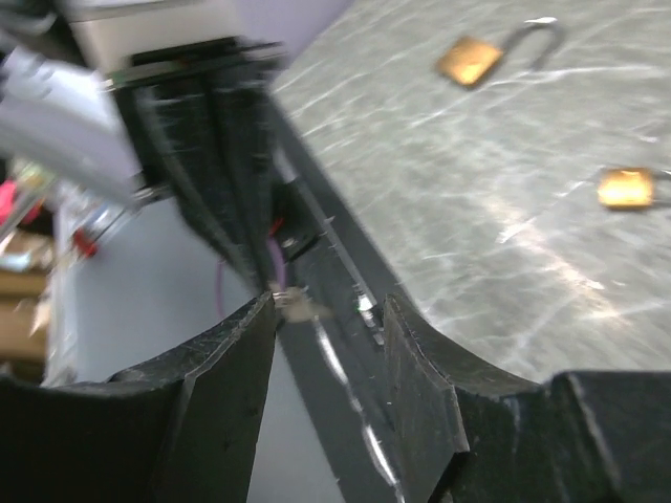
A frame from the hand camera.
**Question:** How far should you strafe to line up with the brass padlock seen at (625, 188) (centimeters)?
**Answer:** Right 24.6 centimeters.

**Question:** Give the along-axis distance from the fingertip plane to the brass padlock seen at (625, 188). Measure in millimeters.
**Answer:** About 185 millimeters.

